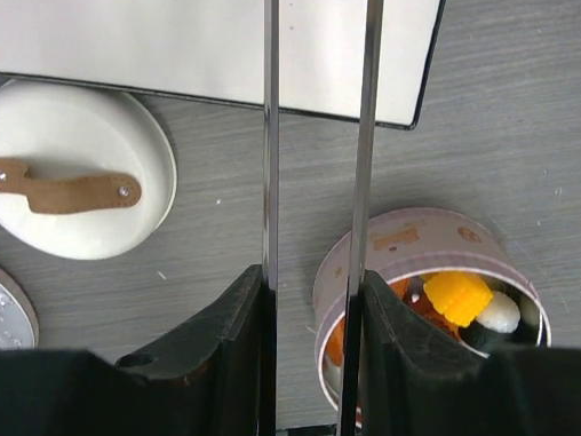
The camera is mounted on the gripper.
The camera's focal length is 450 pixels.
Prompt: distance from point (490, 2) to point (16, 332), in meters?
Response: Roughly 0.367m

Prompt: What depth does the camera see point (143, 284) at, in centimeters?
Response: Roughly 30.8cm

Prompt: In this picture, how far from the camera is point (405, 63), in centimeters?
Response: Roughly 21.6cm

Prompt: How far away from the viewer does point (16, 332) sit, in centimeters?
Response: Roughly 32.6cm

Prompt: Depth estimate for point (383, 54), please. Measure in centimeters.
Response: Roughly 21.5cm

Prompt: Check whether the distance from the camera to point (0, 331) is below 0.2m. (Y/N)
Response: N

